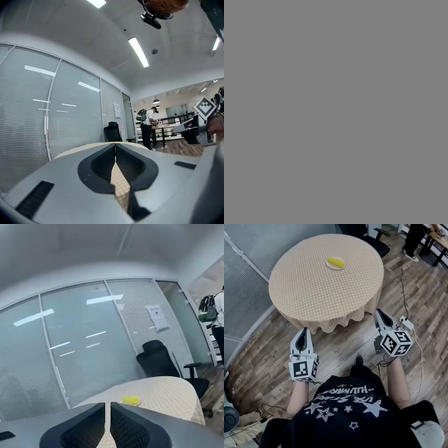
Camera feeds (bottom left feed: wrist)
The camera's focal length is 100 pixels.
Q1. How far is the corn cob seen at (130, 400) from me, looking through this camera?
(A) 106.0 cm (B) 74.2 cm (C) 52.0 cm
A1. C

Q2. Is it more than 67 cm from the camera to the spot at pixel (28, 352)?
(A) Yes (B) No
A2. A

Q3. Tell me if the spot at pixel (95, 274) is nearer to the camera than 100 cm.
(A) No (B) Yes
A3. A

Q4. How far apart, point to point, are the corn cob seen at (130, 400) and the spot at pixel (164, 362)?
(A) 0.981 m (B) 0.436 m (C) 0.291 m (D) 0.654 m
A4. A

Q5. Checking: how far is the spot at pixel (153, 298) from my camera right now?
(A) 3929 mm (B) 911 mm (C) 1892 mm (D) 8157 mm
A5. C

